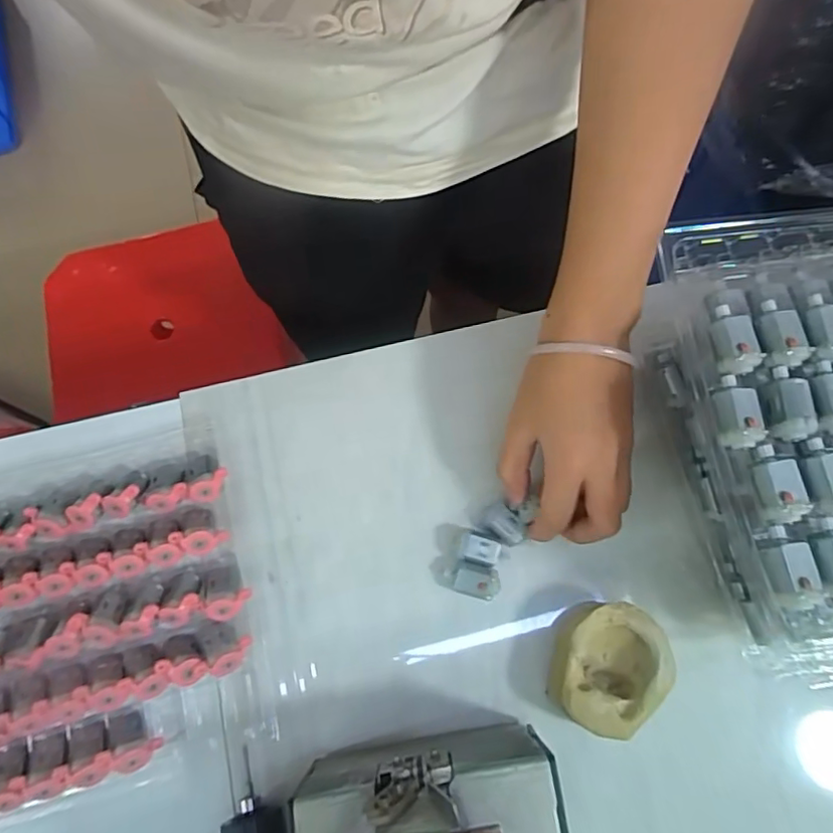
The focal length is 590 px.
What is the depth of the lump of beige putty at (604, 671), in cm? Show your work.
Endpoints: (616, 601), (616, 740)
Real span ≈ 8.1 cm
Apparent span = 740 - 601 = 139 px
Distance = focal length × real span / apparent span = 590 × 8.1 / 139 = 34.4 cm
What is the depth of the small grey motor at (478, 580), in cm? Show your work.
Endpoints: (452, 575), (500, 586)
Real span ≈ 3.1 cm
Apparent span = √((500 - 452)² + (586 - 575)²) = 49 px
Distance = focal length × real span / apparent span = 590 × 3.1 / 49 = 37.3 cm
